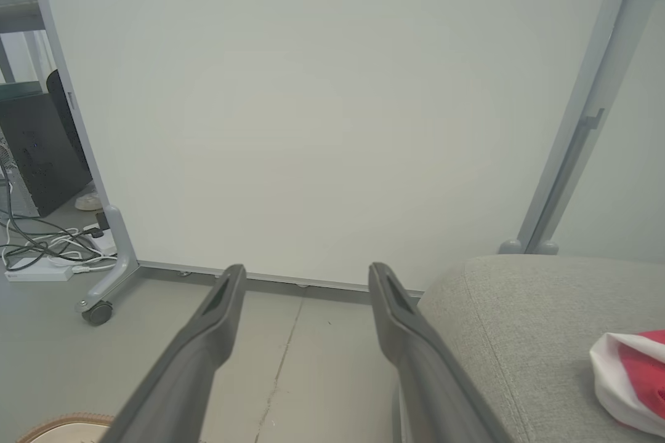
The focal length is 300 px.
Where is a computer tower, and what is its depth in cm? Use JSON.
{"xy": [20, 122], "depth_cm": 106.9}
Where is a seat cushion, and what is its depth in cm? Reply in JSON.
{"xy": [520, 309], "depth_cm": 28.0}
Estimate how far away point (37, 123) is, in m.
1.156
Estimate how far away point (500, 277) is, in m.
0.331
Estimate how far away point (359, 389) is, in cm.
56.3
